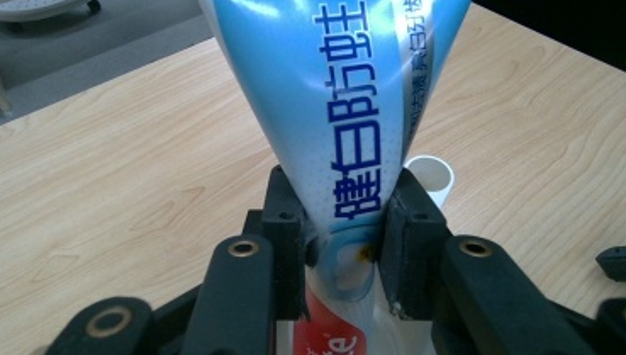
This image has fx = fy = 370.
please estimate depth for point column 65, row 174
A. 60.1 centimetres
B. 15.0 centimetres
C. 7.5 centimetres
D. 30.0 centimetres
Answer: D
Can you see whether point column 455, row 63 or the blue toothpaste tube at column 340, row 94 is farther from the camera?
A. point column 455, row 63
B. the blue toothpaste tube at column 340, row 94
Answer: A
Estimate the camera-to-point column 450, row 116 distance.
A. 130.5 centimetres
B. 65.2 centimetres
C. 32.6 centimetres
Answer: C
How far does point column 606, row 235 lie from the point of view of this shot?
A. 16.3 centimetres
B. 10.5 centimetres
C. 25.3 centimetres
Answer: C
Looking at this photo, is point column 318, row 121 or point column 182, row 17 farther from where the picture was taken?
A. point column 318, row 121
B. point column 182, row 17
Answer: B
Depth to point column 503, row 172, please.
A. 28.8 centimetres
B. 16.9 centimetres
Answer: A
